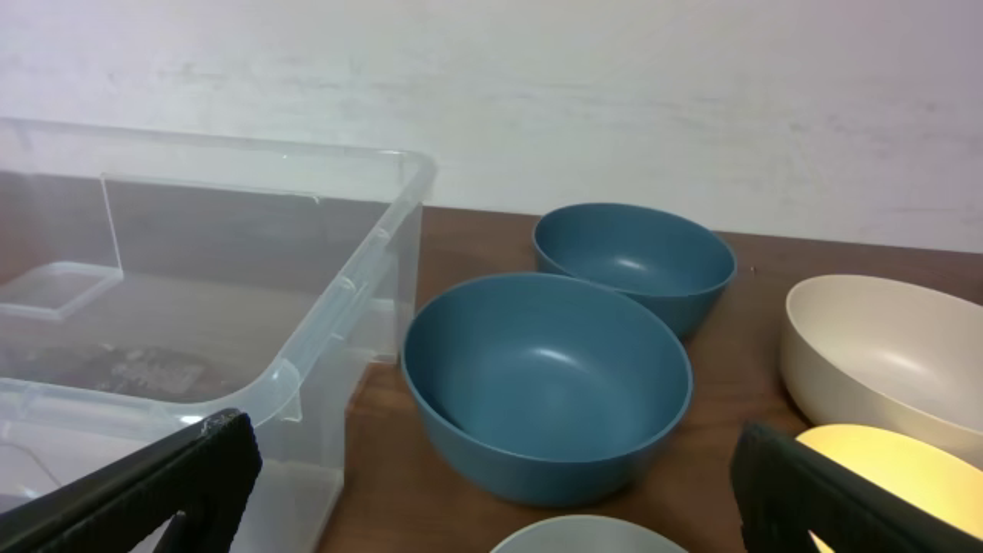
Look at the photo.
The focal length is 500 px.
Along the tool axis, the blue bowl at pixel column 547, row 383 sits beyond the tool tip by 221mm.
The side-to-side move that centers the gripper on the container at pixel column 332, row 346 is 63mm left.
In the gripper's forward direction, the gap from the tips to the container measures 99mm.
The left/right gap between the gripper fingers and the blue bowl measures 42mm right.
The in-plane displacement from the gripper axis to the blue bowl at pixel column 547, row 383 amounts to 42mm right and 148mm down.
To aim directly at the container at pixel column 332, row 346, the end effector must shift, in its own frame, down.
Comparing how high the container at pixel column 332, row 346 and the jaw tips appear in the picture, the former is higher.
